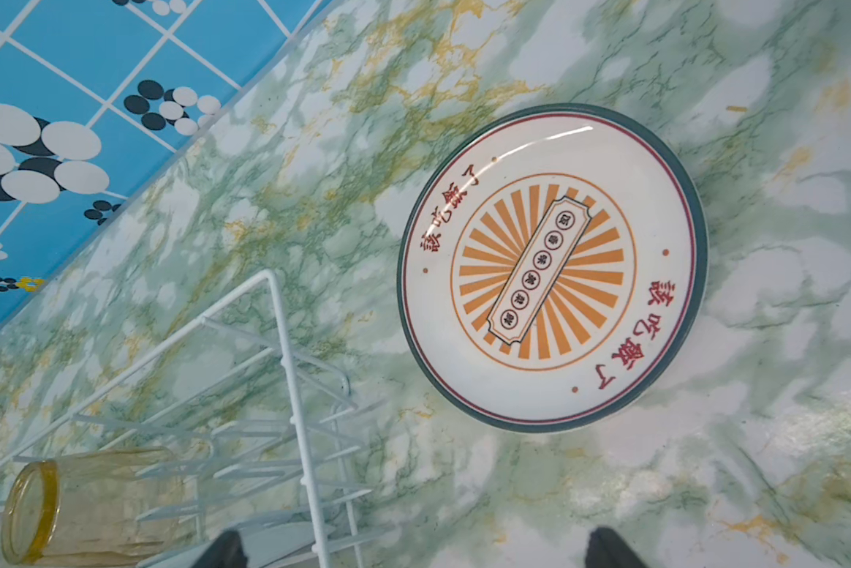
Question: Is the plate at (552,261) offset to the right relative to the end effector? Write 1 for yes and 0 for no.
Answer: 1

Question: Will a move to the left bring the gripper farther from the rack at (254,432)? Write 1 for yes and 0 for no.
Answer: 0

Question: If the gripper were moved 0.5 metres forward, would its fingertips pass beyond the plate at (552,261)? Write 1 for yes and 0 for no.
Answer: 1

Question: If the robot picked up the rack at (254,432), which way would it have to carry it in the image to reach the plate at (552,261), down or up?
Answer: up

